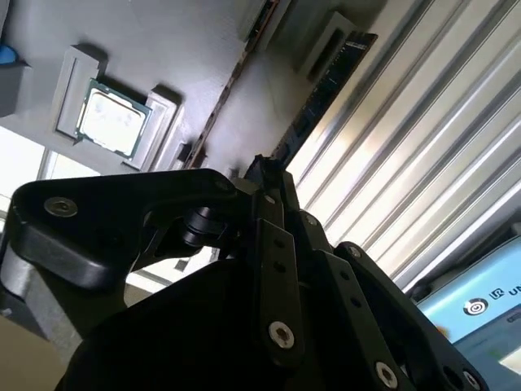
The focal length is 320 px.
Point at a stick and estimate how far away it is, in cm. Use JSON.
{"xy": [325, 93], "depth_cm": 14.8}
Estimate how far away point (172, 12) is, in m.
0.17
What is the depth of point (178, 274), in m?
0.27
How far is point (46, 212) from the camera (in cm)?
6.9
